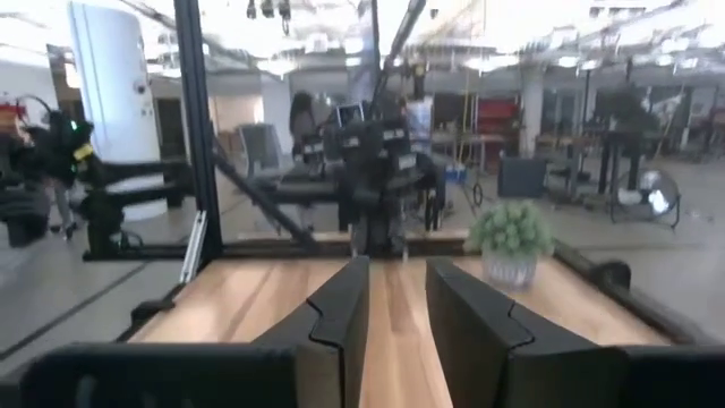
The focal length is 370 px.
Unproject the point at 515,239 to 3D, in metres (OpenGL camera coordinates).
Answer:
(0.247, -0.054, -0.598)

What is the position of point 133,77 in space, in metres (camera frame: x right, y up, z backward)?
(-2.178, 1.215, -3.436)

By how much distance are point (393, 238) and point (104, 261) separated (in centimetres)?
61.4

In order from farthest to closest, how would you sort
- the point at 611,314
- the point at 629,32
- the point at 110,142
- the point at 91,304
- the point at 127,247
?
the point at 629,32, the point at 110,142, the point at 127,247, the point at 91,304, the point at 611,314

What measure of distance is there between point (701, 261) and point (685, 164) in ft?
4.288

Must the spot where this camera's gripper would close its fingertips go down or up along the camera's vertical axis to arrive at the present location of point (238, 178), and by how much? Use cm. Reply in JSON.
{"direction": "up", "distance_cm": 7.6}

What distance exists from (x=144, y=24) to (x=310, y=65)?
1.608m

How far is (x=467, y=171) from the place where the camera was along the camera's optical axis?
13.918 ft

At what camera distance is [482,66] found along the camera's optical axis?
3.997 meters

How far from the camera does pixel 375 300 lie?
1.981ft

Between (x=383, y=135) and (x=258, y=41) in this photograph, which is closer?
(x=383, y=135)

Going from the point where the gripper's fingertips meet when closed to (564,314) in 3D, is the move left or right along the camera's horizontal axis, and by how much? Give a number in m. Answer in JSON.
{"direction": "right", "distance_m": 0.291}

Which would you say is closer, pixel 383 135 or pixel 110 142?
pixel 383 135

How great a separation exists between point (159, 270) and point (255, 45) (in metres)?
3.502

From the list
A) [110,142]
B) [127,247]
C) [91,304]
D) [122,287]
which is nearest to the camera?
[91,304]

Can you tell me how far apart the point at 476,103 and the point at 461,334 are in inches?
172.77

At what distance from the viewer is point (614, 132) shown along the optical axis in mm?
3821

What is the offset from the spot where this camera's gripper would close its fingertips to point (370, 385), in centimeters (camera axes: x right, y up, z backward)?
(-0.3, -18.1, -30.0)

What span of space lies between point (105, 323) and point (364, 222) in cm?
47.8

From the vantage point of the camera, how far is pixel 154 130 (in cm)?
362.1

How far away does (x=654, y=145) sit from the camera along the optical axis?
3.735m

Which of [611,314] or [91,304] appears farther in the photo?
[91,304]

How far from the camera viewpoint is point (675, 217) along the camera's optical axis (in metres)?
3.725

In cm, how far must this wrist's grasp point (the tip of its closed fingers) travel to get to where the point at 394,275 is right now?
60.2

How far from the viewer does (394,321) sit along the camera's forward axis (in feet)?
1.773

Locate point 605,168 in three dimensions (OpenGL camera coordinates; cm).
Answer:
(257.3, 41.0, -390.0)

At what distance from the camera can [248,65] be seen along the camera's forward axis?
3752mm
